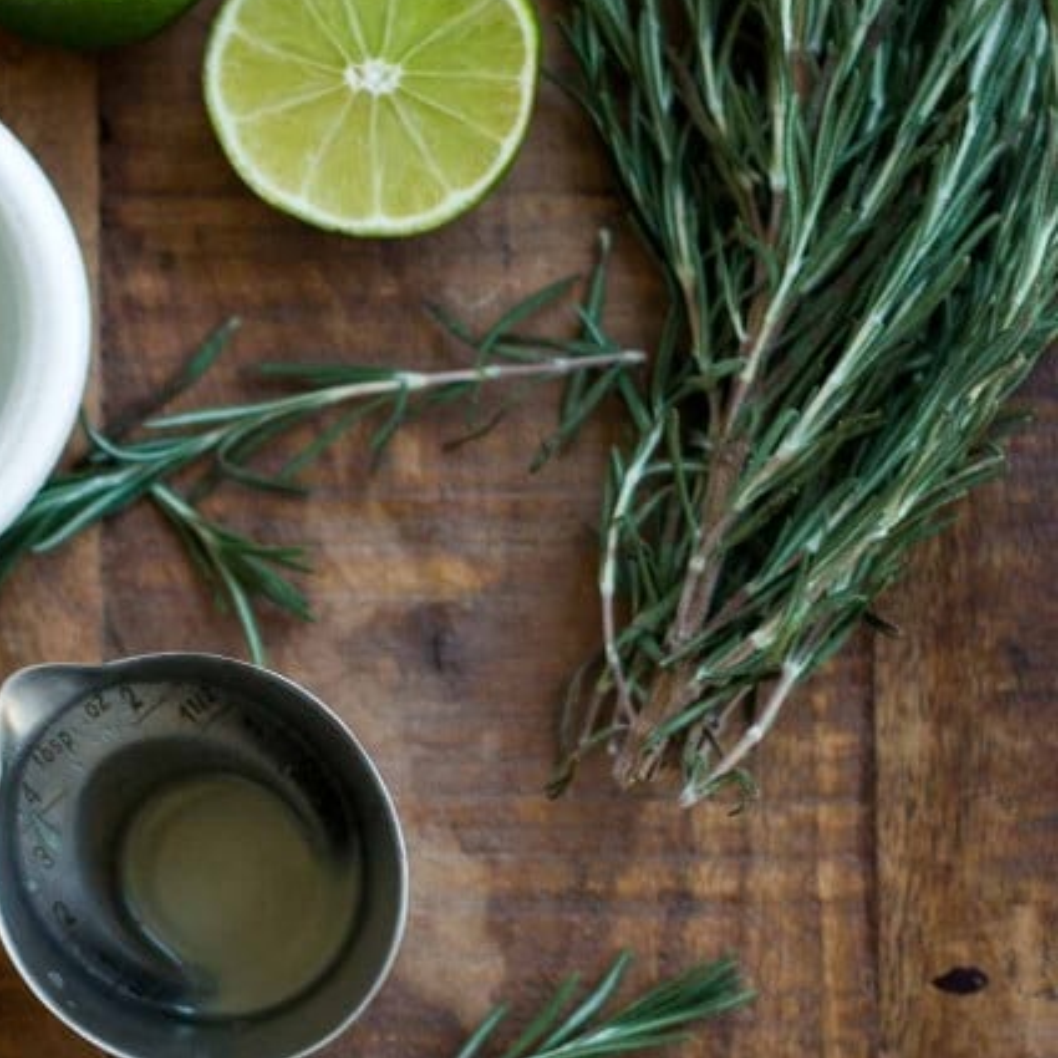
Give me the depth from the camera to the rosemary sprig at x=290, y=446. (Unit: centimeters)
~58.1 cm

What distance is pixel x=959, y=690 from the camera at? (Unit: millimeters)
~578 mm

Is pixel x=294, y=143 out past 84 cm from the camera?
nope

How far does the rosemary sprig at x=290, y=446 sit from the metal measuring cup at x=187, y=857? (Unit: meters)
~0.068 m

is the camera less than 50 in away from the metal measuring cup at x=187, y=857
yep

